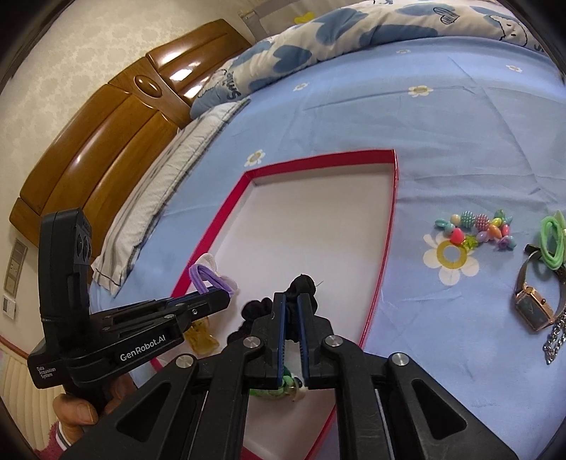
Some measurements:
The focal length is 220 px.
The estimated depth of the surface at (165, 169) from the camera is 52 centimeters.
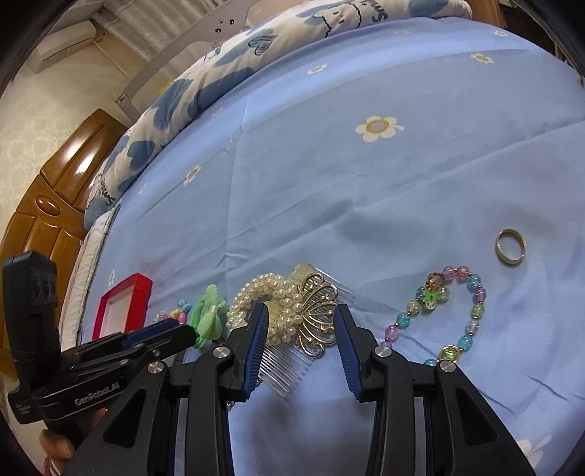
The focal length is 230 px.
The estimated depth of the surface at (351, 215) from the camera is 17 centimeters.
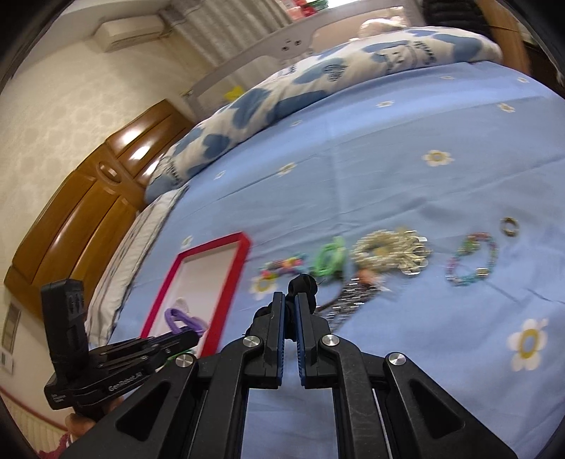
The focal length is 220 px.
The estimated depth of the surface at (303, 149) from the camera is 51 centimeters.
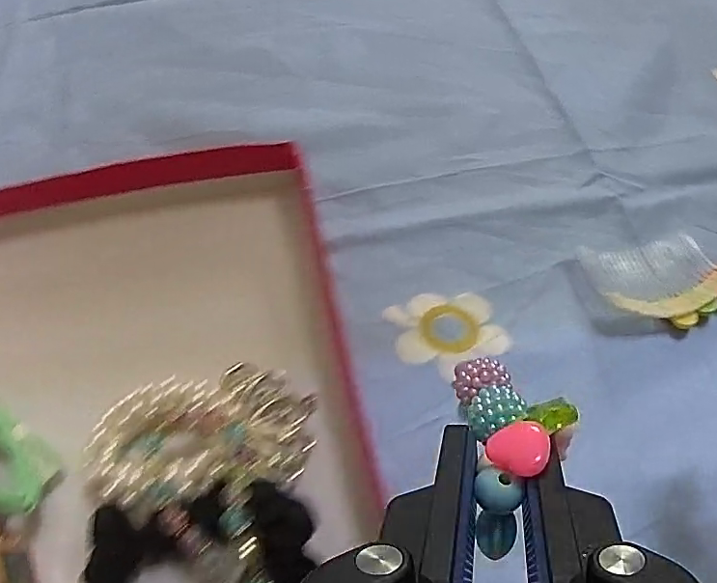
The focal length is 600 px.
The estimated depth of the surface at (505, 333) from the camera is 25 centimeters.
